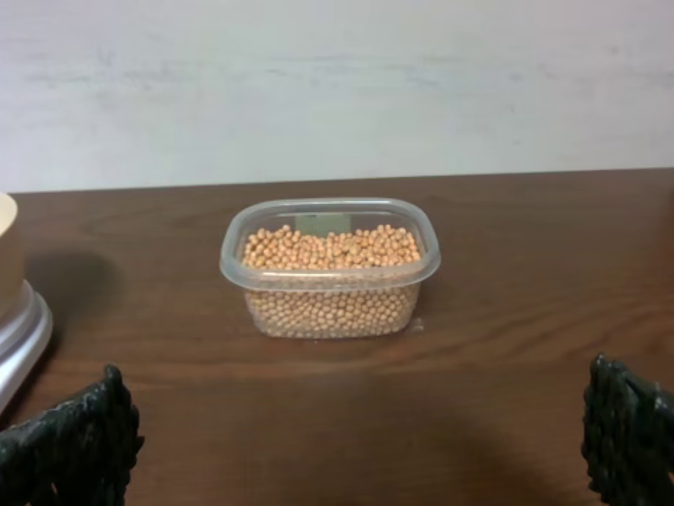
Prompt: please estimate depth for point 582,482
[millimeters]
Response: Approximately 248 mm

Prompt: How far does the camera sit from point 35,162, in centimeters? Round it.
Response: Approximately 57 cm

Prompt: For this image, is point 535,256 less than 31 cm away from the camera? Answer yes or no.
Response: No

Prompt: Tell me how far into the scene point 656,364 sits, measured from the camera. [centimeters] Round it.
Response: Approximately 32 cm

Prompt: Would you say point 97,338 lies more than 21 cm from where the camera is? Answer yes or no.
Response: Yes

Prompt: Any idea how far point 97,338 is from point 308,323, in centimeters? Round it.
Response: Approximately 17 cm

